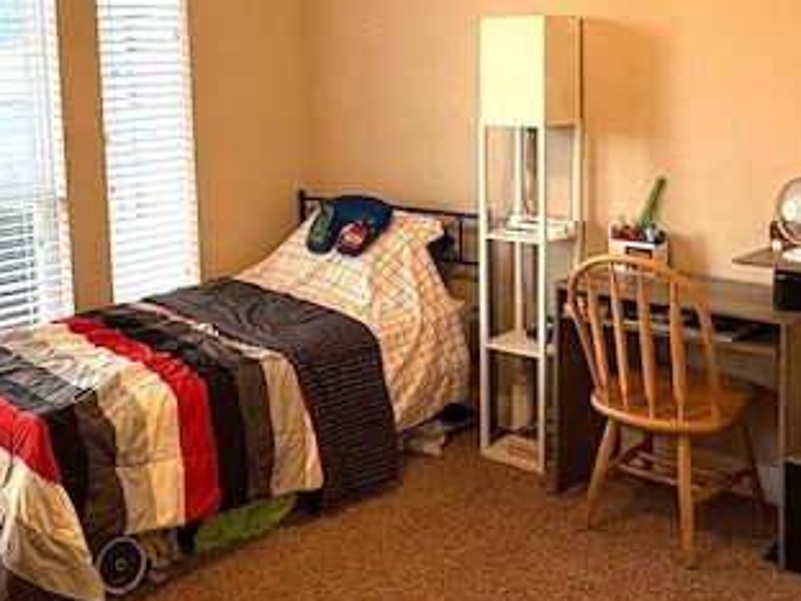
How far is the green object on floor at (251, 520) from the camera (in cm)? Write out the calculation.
Edge pixels: (193, 540), (295, 505)
Actual size ~ 33.0 cm
Size in pixels = sqrt((295 - 193)**2 + (540 - 505)**2) = 108 px
Focal length ~ 1030 px
Depth = focal length * actual size / size in pixels = 1030 * 33.0 / 108 = 314.7 cm
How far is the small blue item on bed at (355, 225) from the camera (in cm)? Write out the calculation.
Edge pixels: (309, 225), (389, 225)
Actual size ~ 31.6 cm
Size in pixels = 389 - 309 = 80 px
Depth = focal length * actual size / size in pixels = 1030 * 31.6 / 80 = 406.9 cm
